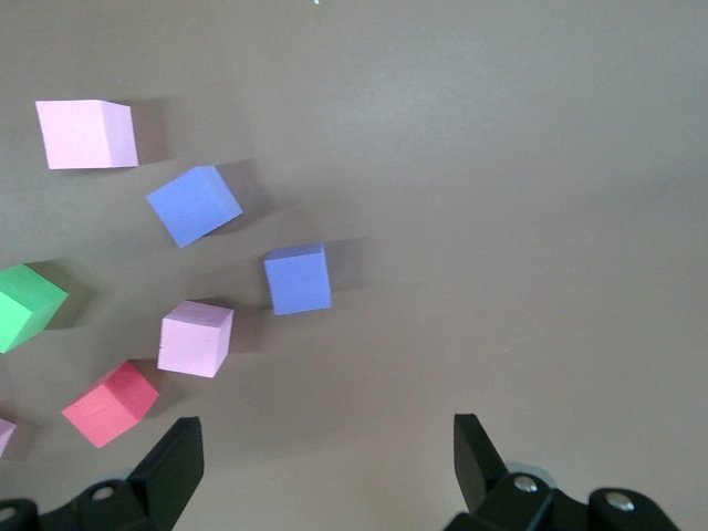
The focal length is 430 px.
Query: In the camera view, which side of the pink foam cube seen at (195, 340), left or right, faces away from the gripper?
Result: left
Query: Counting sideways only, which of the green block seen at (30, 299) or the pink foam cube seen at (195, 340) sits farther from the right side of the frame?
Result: the green block
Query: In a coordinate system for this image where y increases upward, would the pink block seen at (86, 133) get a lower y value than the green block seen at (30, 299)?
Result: no
